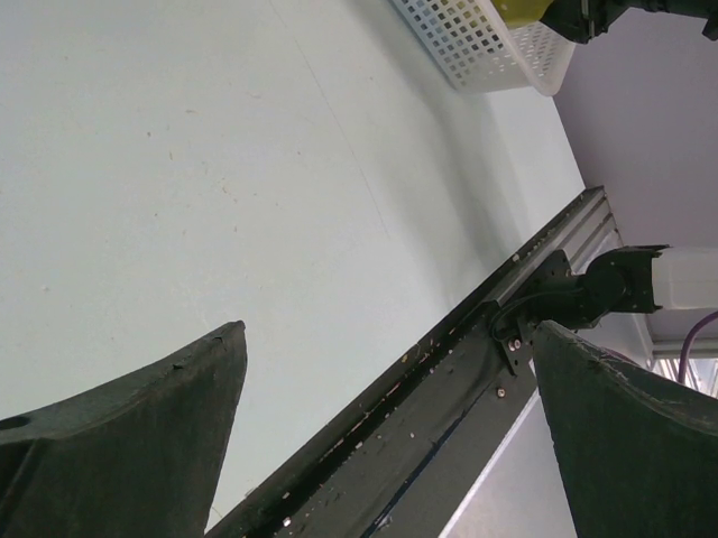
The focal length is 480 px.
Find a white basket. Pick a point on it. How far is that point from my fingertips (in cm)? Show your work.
Where the fingertips would meet: pixel (390, 331), depth ~ 14.9 cm
White basket: pixel (491, 58), depth ~ 47.5 cm
Ahead = object depth - fingertip depth = 47.5 - 14.9 = 32.6 cm
Right of the fingertips ~ 9.7 cm
Down from the fingertips ~ -22.8 cm
Total distance = sqrt(ahead**2 + right**2 + down**2) = sqrt(32.6**2 + 9.7**2 + (-22.8)**2) = 40.9 cm
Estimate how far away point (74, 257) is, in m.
0.267
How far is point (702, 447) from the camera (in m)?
0.067
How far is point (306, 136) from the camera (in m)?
0.391
